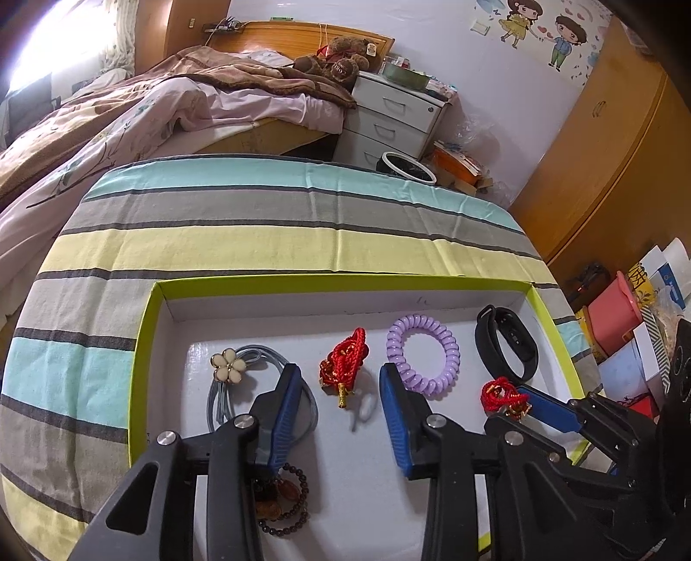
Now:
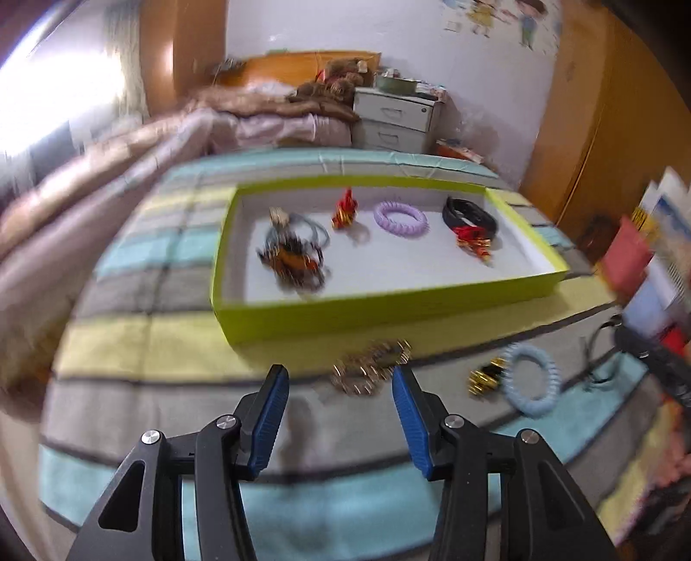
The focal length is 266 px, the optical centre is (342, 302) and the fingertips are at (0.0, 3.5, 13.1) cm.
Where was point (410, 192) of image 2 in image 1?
[439, 294]
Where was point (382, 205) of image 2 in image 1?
[401, 323]
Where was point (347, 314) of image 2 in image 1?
out of view
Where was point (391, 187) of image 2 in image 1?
[416, 290]
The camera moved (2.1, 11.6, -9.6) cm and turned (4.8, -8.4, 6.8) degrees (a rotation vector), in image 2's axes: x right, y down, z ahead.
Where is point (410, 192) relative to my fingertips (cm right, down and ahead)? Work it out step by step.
Match in image 1: (439, 294)
Lens distortion: too large to triangulate
Depth ≈ 25.8 cm
Right of the camera ≈ 7.1 cm
Down from the camera ≈ -11.7 cm
Offset = (right, down, depth) − fingertips = (7.1, -11.7, 25.8) − (0.0, 3.5, 13.1) = (7.1, -15.2, 12.7) cm
Between the fingers? no
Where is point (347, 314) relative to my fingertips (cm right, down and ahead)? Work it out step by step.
Match in image 1: out of view, so can't triangulate
Depth ≈ 14.4 cm
Right of the camera = (x − centre x) × depth / focal length = (347 − 342) × 14.4 / 266 = 0.3 cm
Down from the camera = (y − centre y) × depth / focal length = (314 − 302) × 14.4 / 266 = 0.6 cm
Offset = (right, down, depth) − fingertips = (0.3, 0.6, 14.4) − (0.0, 3.5, 13.1) = (0.3, -2.9, 1.3) cm
Between the fingers? no
